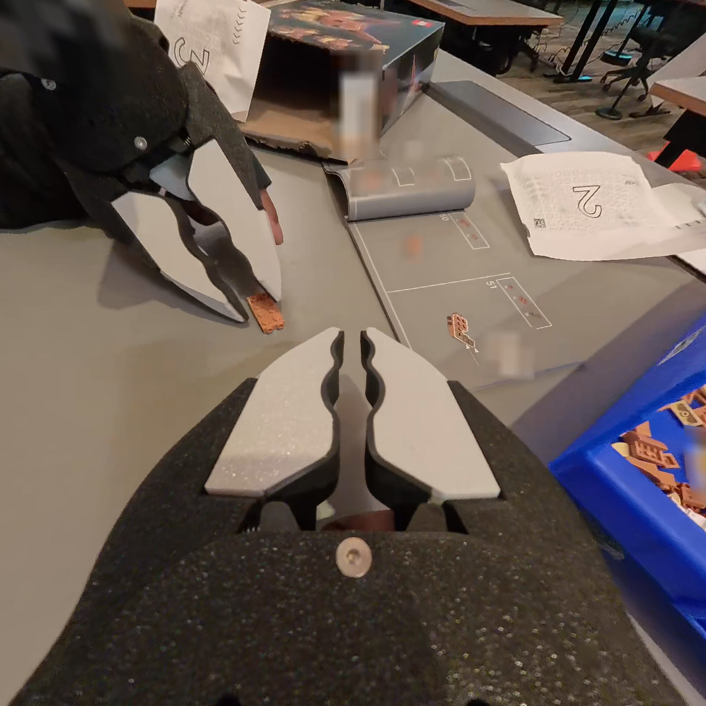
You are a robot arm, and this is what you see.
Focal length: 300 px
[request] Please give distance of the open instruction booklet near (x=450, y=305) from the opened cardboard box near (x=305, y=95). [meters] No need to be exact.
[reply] Straight line: 0.44 m.
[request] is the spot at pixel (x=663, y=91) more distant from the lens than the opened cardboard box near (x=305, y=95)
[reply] Yep
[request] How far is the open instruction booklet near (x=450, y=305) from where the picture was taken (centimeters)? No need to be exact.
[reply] Approximately 23 cm.
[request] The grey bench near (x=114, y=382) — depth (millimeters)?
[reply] That's 181 mm.
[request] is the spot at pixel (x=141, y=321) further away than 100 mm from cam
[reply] Yep
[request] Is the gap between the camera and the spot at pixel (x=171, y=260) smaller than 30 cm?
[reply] Yep
